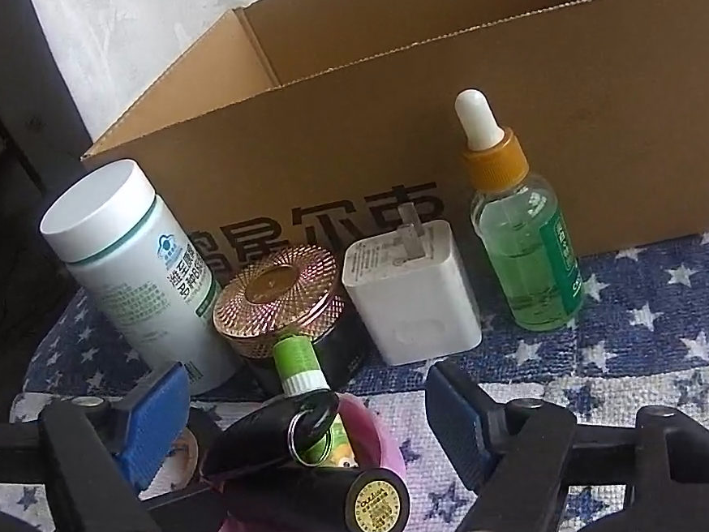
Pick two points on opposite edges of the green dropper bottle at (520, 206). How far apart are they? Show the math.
Physical span ≈ 3.3 cm
Edge pixels: (473, 221), (555, 195)
Span in the image = sqrt((555 - 473)^2 + (221 - 195)^2) = 86 px
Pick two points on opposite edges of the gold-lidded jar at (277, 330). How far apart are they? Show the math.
Physical span ≈ 5.2 cm
Edge pixels: (235, 348), (349, 302)
Span in the image = sqrt((349 - 235)^2 + (348 - 302)^2) = 123 px
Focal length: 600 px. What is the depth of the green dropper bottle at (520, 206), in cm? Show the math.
Distance = focal length * physical span / span in the image = 600 * 3.3 / 86 = 23.0 cm
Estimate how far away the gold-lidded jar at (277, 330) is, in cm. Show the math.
Distance = focal length * physical span / span in the image = 600 * 5.2 / 123 = 25.4 cm
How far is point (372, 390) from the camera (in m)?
0.245
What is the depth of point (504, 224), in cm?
21.2
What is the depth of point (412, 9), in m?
0.403
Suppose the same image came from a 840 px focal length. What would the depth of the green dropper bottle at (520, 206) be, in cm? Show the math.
Distance = focal length * physical span / span in the image = 840 * 3.3 / 86 = 32.2 cm
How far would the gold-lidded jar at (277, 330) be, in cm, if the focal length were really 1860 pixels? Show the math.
Distance = focal length * physical span / span in the image = 1860 * 5.2 / 123 = 78.6 cm
